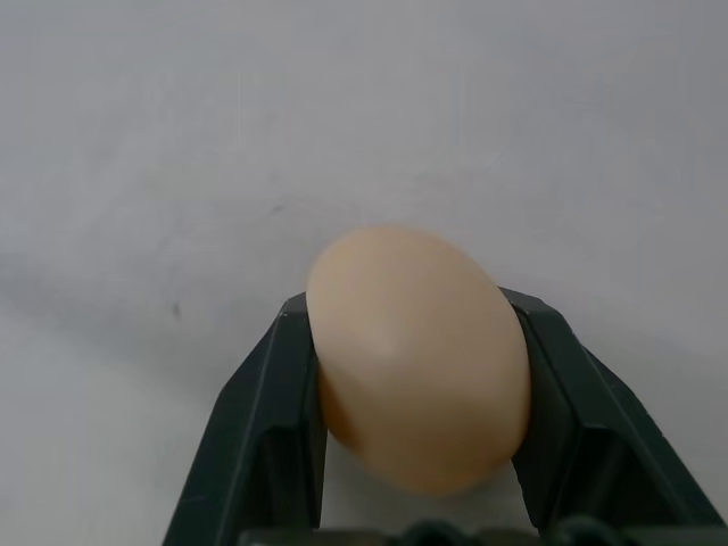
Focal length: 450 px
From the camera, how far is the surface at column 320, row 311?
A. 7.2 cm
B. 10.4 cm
A.
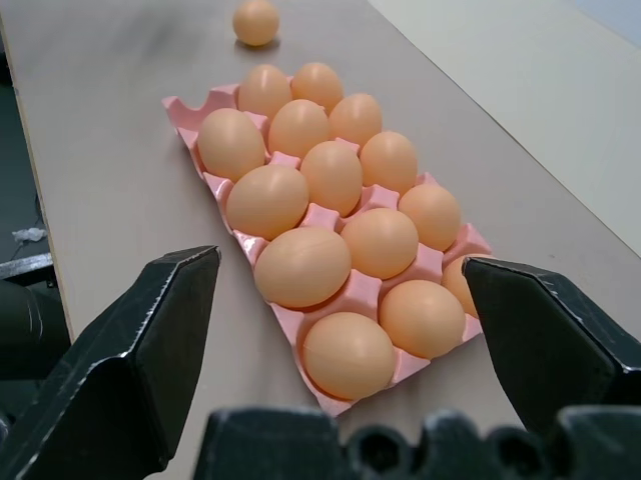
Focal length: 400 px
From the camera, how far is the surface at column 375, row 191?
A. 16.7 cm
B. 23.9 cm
B.
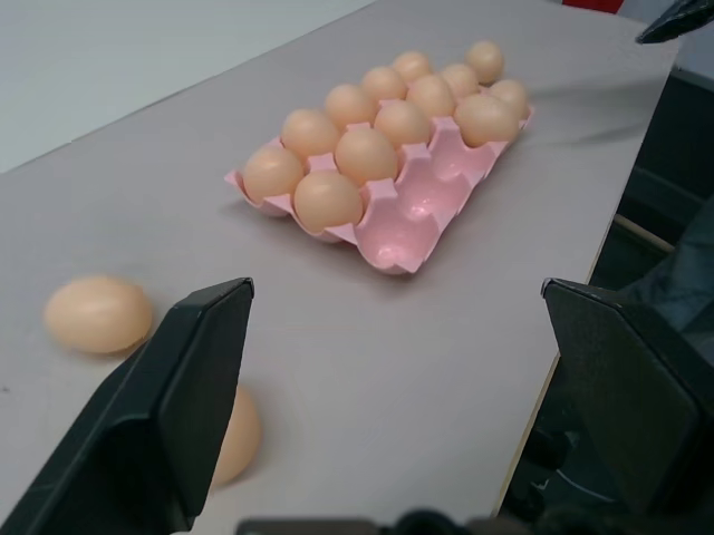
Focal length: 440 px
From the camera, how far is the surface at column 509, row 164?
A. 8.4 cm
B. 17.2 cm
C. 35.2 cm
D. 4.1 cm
C.
